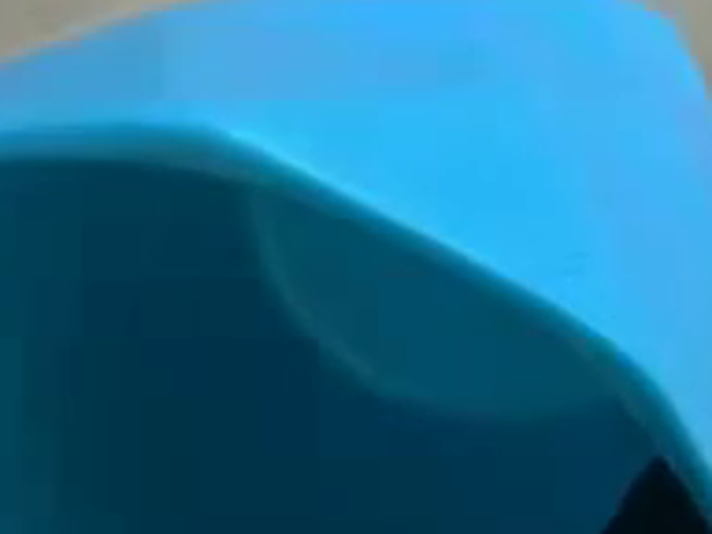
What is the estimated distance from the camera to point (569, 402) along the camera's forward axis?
15.2 centimetres

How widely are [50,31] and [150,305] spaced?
13.3 cm

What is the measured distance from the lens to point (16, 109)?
0.262 feet

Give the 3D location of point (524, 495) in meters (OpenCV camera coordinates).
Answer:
(0.020, 0.027, 0.146)

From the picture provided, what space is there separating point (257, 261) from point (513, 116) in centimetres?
6.7

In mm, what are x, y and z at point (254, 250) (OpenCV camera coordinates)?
(-11, -2, 155)

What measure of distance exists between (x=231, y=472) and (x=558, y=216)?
0.243ft

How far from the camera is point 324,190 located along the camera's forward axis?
2.76 inches

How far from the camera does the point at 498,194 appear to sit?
0.08 meters

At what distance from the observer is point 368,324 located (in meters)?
0.16

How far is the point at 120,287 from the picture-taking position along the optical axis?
0.14 meters

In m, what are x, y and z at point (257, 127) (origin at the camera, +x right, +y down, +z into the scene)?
(-0.005, -0.008, 0.072)

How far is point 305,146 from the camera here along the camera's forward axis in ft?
0.24

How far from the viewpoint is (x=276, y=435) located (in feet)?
0.49

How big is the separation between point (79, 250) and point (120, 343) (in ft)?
0.04

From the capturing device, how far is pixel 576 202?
8.6cm
